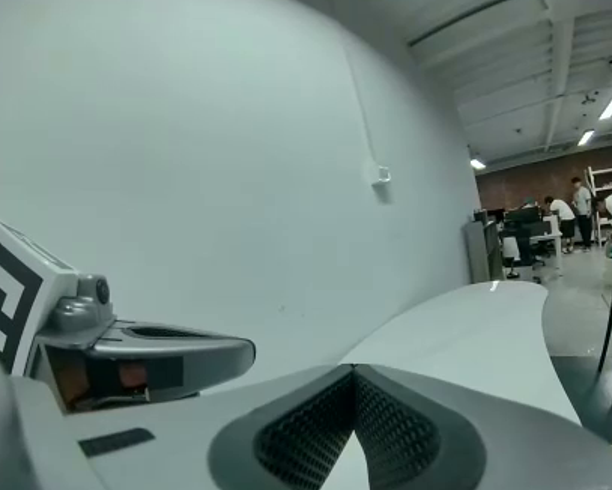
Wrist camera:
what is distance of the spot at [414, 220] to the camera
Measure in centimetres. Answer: The spot at [414, 220] sits about 104.4 cm away.
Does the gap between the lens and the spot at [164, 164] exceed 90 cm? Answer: No
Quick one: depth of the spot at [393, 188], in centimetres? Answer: That's 96.2 cm.
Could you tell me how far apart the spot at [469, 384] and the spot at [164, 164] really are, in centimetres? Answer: About 81.5 cm.
